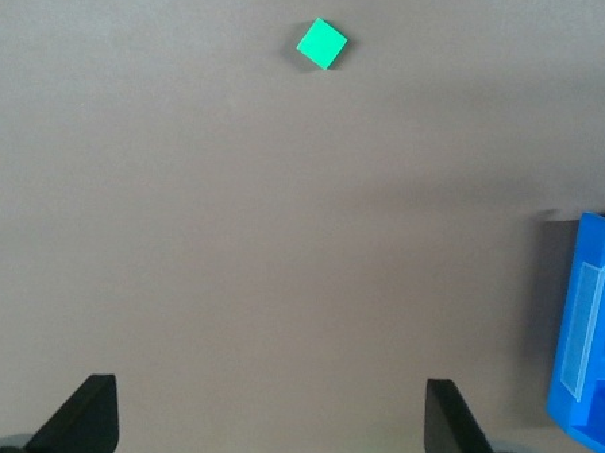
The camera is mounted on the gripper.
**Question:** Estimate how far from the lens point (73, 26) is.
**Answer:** 504 mm

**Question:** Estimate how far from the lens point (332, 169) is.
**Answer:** 545 mm

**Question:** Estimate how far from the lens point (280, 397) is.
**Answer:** 632 mm

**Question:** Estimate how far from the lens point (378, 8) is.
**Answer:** 496 mm

